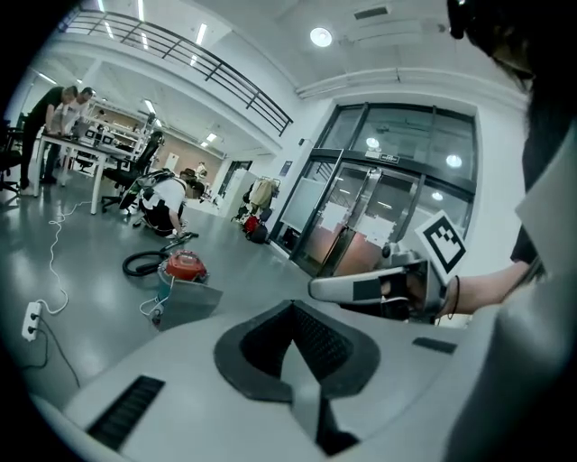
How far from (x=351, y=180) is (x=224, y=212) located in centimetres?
373.1

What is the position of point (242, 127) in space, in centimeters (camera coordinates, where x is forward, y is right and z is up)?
(287.7, -123.9, 266.3)

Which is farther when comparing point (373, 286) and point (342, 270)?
point (342, 270)

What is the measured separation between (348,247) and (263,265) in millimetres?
1493

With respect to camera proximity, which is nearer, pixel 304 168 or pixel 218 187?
pixel 304 168

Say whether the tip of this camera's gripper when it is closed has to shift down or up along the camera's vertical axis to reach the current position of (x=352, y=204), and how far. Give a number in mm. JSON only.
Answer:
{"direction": "up", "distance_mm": 563}

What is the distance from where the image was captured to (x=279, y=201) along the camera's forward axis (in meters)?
3.318

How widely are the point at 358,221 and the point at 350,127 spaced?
259.1 centimetres

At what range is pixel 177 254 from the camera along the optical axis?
0.674m

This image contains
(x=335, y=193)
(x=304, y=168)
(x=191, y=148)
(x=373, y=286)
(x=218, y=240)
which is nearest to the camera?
(x=373, y=286)

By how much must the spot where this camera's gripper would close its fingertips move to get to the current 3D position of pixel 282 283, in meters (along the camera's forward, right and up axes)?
(1.789, -0.123, -0.703)

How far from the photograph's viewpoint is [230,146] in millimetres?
5442

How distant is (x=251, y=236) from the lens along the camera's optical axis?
298.5cm

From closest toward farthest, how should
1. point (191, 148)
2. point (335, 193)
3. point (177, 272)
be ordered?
1. point (177, 272)
2. point (335, 193)
3. point (191, 148)

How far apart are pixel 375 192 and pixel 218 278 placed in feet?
8.876

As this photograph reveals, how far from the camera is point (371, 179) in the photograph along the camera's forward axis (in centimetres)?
221.9

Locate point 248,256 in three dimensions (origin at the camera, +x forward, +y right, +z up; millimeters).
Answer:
(2217, -710, -422)

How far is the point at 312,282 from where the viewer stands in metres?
0.158

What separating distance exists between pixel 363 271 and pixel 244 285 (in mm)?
1819

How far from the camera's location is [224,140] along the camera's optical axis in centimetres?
427.2

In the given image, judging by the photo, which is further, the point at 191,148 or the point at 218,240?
the point at 191,148

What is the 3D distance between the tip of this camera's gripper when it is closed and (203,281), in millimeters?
869

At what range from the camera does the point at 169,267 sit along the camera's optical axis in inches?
23.57

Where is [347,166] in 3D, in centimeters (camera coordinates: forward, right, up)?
(259.4, 120.2, 137.9)

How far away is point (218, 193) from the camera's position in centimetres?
682.6

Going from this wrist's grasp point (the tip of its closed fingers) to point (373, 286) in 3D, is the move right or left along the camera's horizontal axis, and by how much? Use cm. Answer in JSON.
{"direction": "right", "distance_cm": 7.9}

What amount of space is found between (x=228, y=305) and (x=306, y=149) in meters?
3.589
